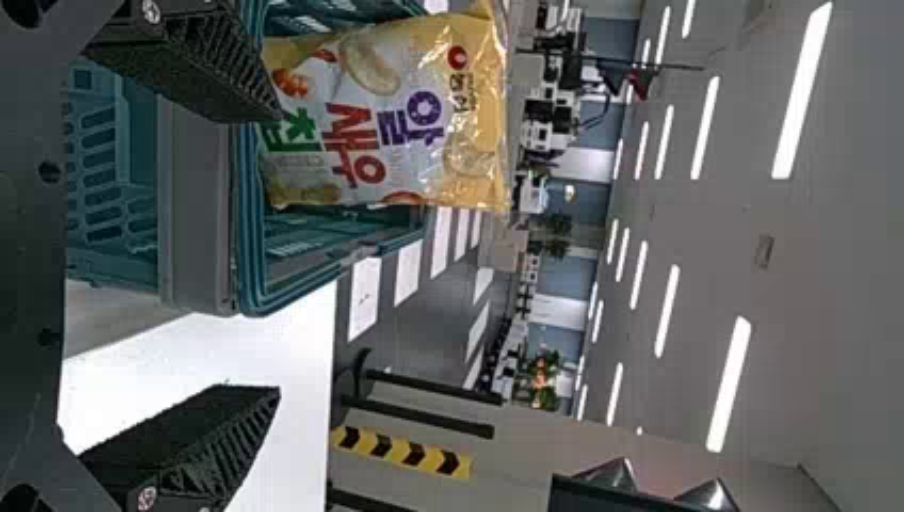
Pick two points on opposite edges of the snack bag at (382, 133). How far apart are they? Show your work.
Physical size: about 14.9 cm
Opposite edges: (379, 27), (384, 204)
Size in the image = sqrt((384 - 379)^2 + (204 - 27)^2) = 177 px
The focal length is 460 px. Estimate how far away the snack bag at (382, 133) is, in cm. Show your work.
Depth = focal length * physical size / size in the image = 460 * 14.9 / 177 = 38.7 cm
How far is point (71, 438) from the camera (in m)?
0.307
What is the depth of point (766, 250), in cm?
358.6
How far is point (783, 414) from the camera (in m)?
3.004
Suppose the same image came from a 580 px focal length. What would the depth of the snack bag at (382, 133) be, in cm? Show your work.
Depth = focal length * physical size / size in the image = 580 * 14.9 / 177 = 48.8 cm
